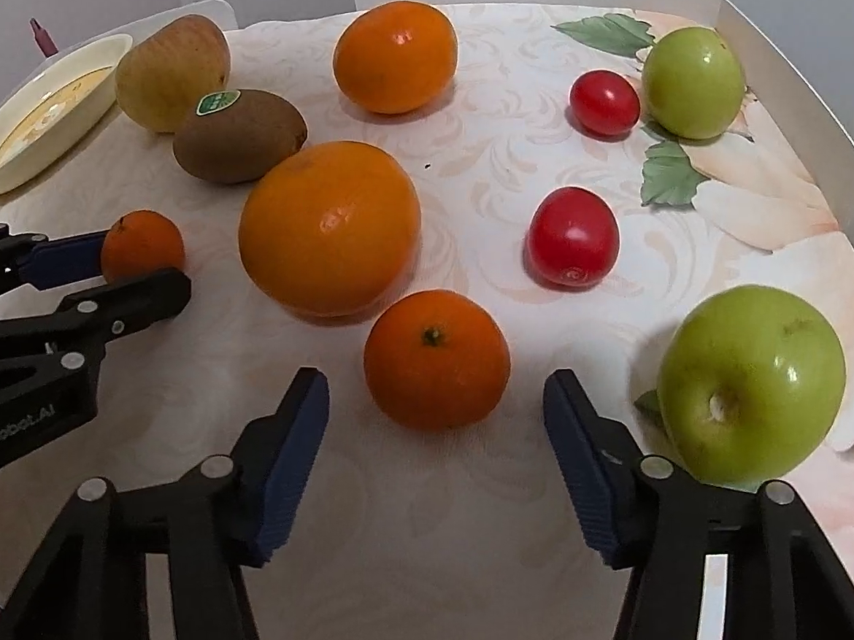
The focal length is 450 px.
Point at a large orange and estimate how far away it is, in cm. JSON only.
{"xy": [329, 228], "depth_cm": 11.4}
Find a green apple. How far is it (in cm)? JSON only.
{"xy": [752, 381], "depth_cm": 7.6}
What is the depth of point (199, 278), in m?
0.157
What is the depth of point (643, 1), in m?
0.247
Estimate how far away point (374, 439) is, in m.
0.118
